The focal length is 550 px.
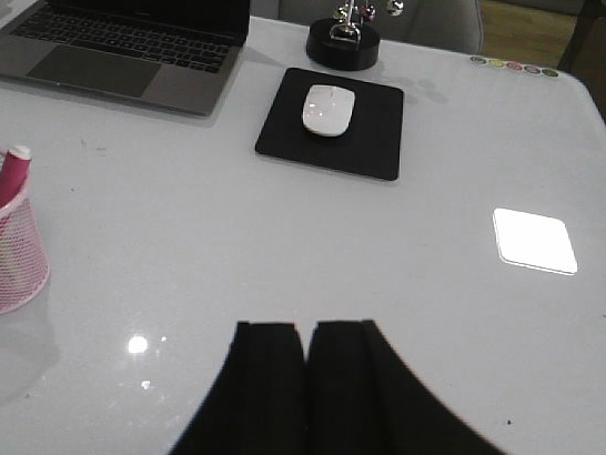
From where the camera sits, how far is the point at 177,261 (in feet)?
1.587

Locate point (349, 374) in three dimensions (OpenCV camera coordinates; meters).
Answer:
(0.008, 0.026, 0.097)

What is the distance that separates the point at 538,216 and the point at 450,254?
13.2 cm

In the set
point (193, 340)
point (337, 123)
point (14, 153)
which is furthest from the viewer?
point (337, 123)

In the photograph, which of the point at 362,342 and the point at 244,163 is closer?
the point at 362,342

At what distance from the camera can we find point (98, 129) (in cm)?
60.0

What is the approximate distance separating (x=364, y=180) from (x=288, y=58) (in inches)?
10.78

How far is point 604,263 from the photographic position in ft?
1.823

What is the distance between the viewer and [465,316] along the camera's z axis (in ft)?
1.584

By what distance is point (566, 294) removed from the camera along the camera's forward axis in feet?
1.702

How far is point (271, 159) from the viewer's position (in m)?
0.605

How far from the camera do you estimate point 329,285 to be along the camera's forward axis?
1.597 ft

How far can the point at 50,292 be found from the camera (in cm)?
44.3

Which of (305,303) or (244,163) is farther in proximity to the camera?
(244,163)

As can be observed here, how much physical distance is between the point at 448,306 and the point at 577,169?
30.8 centimetres

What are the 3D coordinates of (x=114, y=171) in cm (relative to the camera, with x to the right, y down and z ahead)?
(-19.2, -5.7, 55.5)

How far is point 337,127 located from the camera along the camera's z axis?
63.4 centimetres

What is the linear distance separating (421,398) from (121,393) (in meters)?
0.351

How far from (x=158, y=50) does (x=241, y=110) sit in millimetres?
158

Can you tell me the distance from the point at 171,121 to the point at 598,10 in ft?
4.855

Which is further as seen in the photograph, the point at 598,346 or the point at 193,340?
the point at 598,346

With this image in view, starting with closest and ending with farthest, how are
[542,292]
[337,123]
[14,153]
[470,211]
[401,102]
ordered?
[14,153] < [542,292] < [470,211] < [337,123] < [401,102]

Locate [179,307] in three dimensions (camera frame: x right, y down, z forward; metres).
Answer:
(-0.101, 0.066, 0.449)
